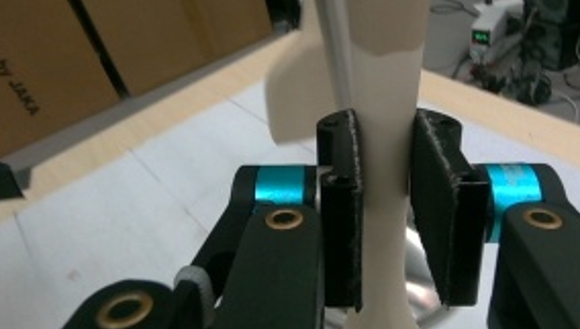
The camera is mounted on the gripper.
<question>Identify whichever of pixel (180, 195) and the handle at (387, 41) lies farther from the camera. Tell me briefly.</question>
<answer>That would be pixel (180, 195).</answer>
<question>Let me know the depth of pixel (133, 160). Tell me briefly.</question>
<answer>20.1 in or so.</answer>
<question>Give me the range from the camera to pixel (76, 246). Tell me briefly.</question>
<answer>16.8 in, roughly.</answer>
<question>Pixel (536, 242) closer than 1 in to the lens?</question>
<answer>no</answer>
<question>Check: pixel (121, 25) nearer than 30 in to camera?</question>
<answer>no</answer>
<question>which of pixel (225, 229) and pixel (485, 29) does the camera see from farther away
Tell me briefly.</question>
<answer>Probably pixel (485, 29).</answer>
